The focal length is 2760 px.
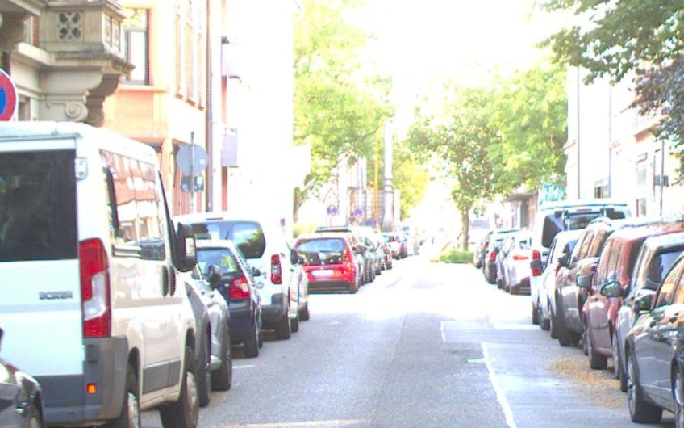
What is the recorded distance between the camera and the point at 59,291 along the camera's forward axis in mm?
16958

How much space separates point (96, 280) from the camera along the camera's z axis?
16944 mm

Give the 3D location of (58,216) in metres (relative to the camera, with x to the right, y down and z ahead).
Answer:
(-1.72, 0.01, 16.91)

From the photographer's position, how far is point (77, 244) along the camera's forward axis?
664 inches

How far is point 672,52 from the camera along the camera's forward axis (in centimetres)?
3791

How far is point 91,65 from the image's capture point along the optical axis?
45.6 metres

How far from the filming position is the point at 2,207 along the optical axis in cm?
1685

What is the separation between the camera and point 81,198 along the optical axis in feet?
55.2

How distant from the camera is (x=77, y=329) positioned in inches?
667

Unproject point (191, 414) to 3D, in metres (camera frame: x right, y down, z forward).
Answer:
(-1.12, 1.48, 20.58)

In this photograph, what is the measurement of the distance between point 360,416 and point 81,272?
556cm

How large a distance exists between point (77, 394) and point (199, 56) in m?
51.3

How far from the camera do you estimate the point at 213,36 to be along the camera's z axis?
72580 millimetres

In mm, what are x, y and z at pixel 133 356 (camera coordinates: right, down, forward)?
(-1273, 866, 16964)
